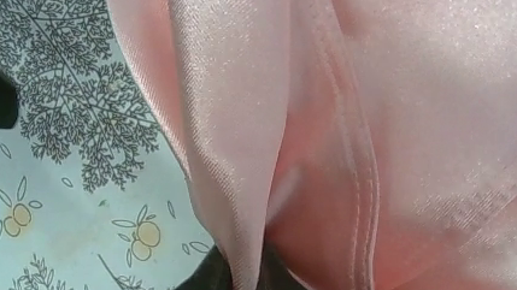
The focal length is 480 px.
Question: would 80 mm of forward travel leave the gripper short of the shiny cloth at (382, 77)
True or false?
Answer: False.

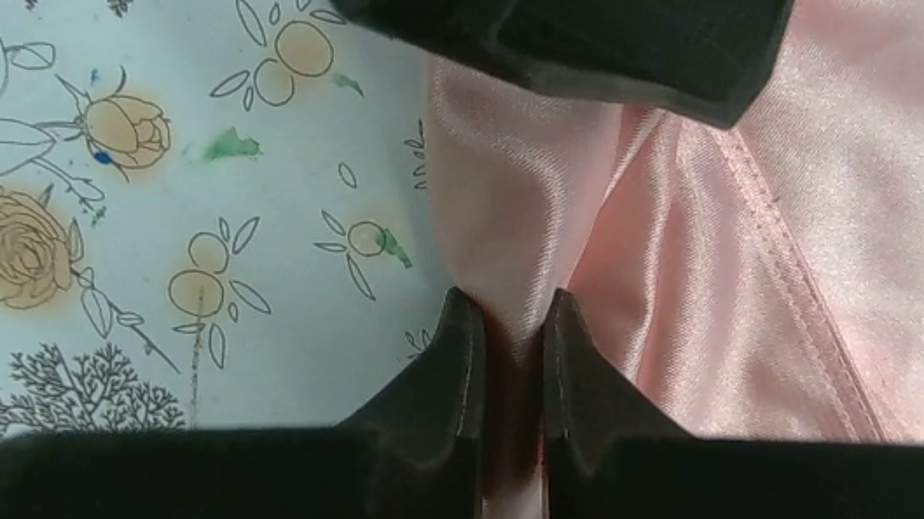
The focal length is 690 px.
Question: would 20 mm of forward travel leave the gripper short of the shiny cloth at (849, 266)
True or false?
Answer: False.

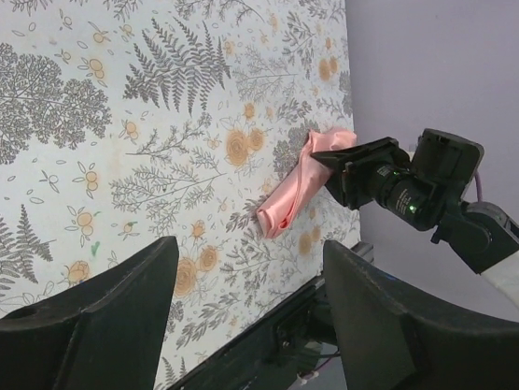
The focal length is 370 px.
Question: would 100 mm of forward travel leave the gripper short of the pale salmon napkin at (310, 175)
True or false?
Answer: True.

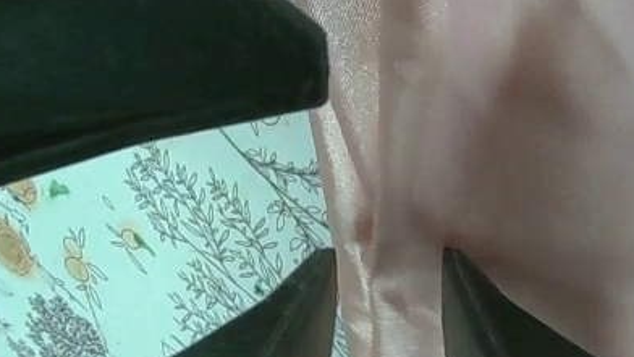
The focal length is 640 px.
Question: would 8 mm of forward travel leave the gripper short of the shiny cloth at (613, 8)
True or false?
Answer: True.

